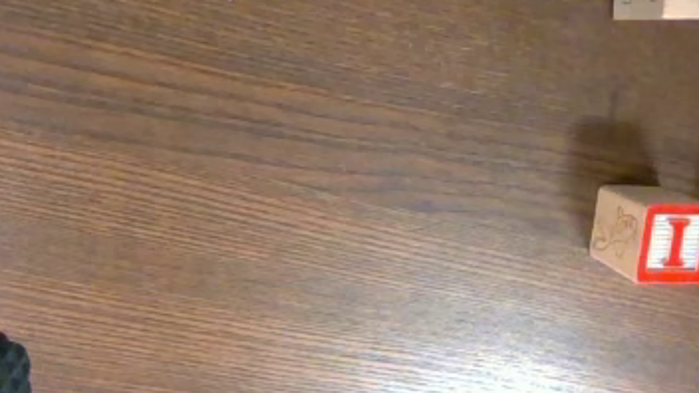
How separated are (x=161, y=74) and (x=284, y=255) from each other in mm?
78

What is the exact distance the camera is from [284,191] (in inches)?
9.23

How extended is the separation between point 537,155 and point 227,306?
0.131 metres

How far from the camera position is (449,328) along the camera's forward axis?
0.865 feet

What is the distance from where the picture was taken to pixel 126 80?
212 mm

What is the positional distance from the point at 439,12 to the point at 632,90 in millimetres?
87

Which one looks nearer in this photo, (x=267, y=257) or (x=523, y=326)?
(x=267, y=257)

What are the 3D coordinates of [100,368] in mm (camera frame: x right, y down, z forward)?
(-89, 61, 236)

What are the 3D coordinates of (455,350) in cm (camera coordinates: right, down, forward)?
(4.3, 6.2, 26.7)

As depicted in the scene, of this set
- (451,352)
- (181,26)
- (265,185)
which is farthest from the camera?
(451,352)

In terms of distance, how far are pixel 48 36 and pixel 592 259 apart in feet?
0.731

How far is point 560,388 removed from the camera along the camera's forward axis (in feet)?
0.929

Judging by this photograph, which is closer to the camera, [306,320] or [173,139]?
[173,139]

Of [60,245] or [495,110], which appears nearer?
[60,245]

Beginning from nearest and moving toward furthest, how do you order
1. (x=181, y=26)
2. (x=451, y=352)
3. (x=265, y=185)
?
(x=181, y=26), (x=265, y=185), (x=451, y=352)

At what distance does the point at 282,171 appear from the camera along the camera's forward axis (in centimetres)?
23.2

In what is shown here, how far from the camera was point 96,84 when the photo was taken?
0.211 metres

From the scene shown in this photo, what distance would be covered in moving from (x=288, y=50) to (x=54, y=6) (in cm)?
7.7

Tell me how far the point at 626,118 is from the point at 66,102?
0.210 meters

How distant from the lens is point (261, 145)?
228mm

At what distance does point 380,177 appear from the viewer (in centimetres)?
24.1

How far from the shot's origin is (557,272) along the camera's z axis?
0.268 meters

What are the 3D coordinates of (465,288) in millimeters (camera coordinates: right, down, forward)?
(46, 36, 261)
